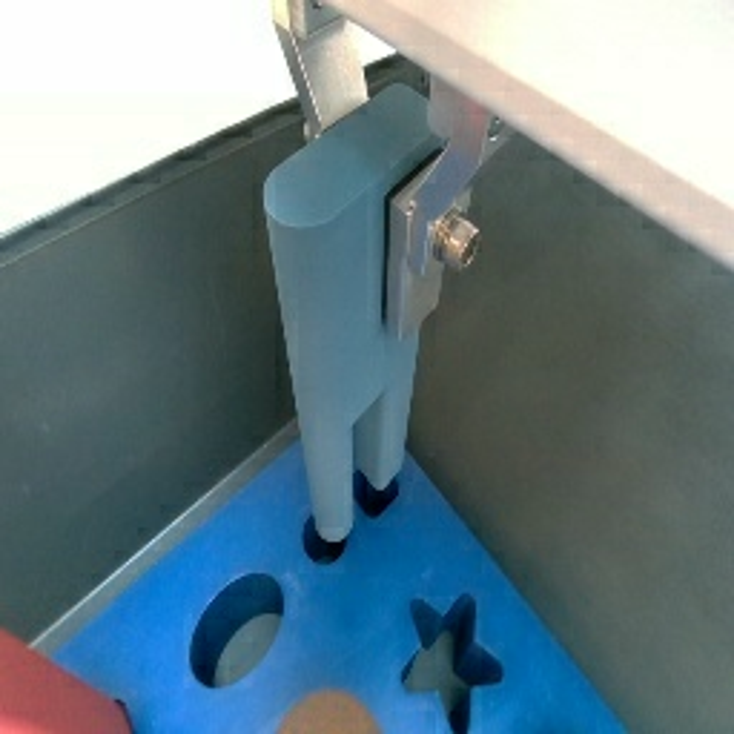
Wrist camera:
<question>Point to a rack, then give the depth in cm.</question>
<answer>I can't tell, because I don't see any rack.</answer>
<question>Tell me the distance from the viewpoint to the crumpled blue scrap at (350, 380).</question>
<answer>The camera can't see the crumpled blue scrap from here.</answer>
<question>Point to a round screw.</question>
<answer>(451, 242)</answer>
